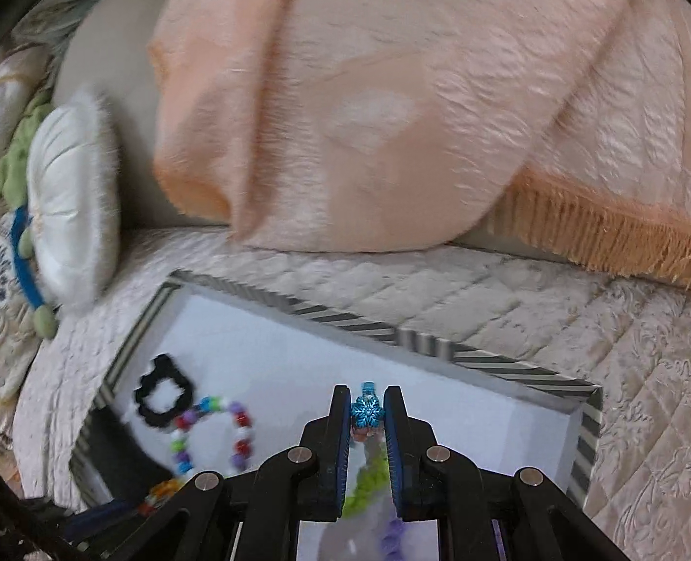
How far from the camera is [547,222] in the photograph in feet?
0.50

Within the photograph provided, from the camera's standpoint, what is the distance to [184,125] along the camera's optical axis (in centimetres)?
20.0

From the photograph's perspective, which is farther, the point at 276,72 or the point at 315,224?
the point at 315,224

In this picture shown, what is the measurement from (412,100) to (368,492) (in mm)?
207

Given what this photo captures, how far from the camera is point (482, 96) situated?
11.7 cm

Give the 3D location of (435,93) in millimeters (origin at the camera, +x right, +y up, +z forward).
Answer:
(45, 99, 131)

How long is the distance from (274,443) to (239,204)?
209 mm

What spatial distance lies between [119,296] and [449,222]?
0.43 metres

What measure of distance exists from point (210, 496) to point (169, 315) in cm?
23.7

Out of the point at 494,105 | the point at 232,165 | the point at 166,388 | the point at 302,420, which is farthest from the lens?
the point at 232,165

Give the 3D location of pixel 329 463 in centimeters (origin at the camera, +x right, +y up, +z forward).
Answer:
(-0.5, -5.0, 7.3)

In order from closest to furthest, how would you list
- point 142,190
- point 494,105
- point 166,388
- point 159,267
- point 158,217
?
point 494,105 < point 166,388 < point 159,267 < point 142,190 < point 158,217

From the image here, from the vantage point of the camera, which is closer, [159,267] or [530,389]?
[530,389]

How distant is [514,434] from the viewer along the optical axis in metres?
0.12

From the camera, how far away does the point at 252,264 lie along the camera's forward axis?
0.29 m

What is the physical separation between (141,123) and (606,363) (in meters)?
0.54

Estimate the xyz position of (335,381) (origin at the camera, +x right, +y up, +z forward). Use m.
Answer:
(-0.006, -0.060, 0.174)

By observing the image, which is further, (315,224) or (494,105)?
(315,224)

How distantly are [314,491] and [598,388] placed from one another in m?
0.13

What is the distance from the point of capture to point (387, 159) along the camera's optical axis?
0.17m

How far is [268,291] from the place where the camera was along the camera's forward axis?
19.3 cm

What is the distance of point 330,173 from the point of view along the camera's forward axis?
8.28 inches

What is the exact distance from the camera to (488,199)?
155 millimetres
